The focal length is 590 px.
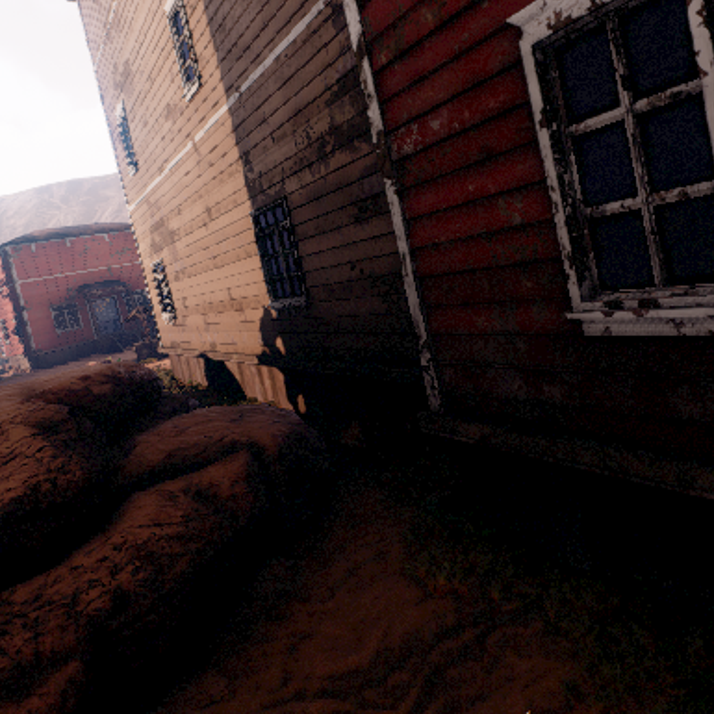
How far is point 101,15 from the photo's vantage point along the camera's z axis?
14.2 meters

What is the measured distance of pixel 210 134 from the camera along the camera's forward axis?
9.84 meters

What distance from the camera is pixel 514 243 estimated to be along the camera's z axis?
3364 millimetres

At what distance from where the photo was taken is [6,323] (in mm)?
38047

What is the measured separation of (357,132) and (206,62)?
453 centimetres

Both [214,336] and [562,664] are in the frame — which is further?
[214,336]

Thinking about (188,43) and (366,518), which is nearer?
(366,518)

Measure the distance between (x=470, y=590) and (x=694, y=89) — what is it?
3.26m

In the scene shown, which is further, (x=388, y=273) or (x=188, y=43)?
(x=188, y=43)

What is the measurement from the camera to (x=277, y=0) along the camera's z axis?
675 cm

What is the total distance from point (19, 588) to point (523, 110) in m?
3.98

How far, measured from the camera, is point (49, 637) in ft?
11.9

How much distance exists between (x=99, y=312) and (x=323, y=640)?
44.2 meters

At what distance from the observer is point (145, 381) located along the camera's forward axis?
735cm

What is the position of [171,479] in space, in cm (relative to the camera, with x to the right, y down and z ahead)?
(-153, 98, 526)

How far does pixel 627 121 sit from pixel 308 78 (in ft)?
16.1

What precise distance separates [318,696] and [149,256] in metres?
14.6

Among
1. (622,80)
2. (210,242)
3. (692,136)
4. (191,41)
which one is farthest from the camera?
(210,242)

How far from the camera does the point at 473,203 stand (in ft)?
11.7

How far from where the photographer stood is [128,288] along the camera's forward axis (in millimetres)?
35334

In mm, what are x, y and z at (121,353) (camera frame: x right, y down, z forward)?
(-12340, -443, 32722)

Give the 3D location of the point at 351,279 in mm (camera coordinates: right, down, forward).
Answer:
(-47, -963, 7027)

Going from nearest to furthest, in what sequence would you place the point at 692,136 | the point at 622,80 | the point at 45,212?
1. the point at 622,80
2. the point at 692,136
3. the point at 45,212
